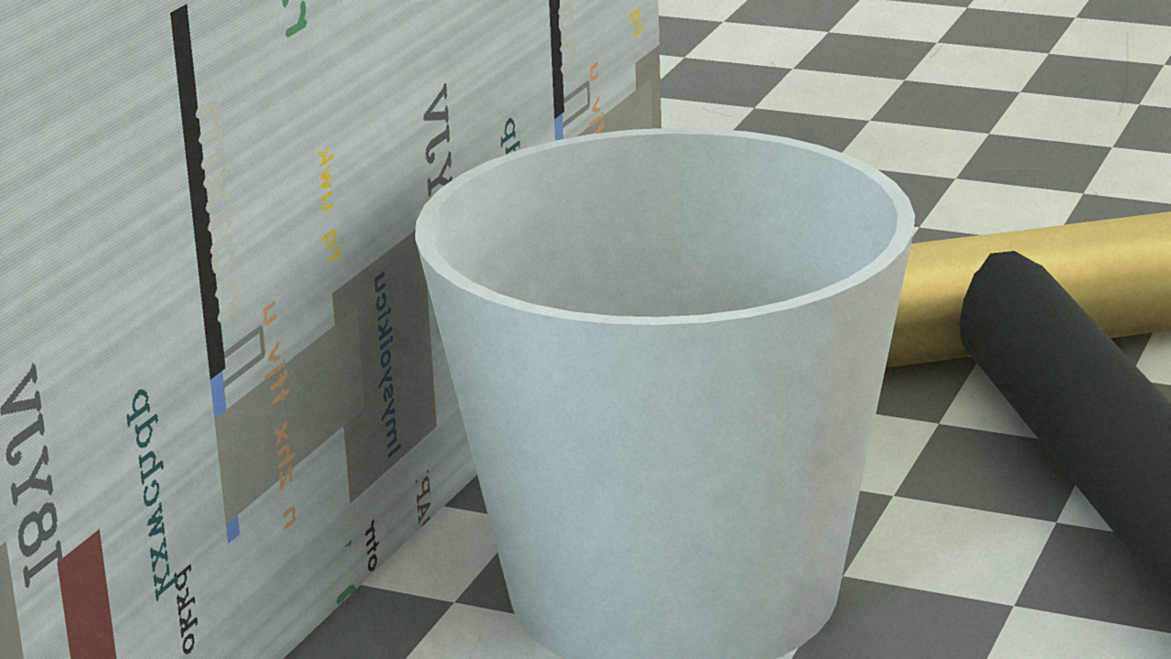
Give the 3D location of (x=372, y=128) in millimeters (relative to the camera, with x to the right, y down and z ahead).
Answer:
(-39, -37, 489)

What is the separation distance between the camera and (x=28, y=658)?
0.417m

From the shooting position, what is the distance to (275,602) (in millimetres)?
484

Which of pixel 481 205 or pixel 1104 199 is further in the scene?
pixel 1104 199

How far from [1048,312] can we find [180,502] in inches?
7.78

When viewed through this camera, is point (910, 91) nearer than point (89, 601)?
No

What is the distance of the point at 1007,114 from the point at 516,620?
0.934ft

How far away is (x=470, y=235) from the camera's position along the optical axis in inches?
19.51

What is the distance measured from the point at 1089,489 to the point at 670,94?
26.8 cm

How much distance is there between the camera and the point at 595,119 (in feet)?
1.891

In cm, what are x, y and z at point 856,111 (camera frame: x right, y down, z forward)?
(7.5, -6.0, 73.5)

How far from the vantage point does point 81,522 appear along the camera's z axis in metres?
0.424

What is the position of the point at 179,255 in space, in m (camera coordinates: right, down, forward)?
(-0.067, -0.012, 0.438)

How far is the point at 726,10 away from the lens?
817 mm

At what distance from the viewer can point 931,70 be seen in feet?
2.500

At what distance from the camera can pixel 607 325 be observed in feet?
1.433

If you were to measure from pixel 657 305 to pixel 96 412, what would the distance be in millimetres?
136

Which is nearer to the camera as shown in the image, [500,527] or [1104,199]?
[500,527]

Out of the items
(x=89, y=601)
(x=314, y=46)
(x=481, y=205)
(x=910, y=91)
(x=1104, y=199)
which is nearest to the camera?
(x=89, y=601)

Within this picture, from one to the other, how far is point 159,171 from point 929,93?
359mm

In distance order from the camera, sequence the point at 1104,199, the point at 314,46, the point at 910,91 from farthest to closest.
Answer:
the point at 910,91 → the point at 1104,199 → the point at 314,46

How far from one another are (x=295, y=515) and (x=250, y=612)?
20mm

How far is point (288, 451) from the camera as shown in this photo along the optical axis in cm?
48.0
